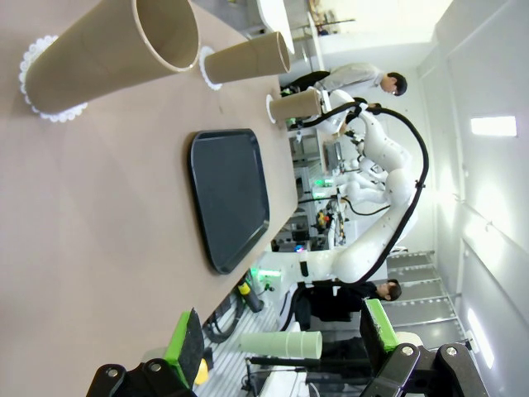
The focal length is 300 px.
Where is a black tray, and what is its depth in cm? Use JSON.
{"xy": [228, 184], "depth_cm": 61.4}
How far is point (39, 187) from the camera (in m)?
0.226
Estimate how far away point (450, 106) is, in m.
3.194
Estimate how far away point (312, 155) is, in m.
2.767
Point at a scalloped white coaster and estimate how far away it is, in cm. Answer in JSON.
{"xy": [43, 43], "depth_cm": 21.8}
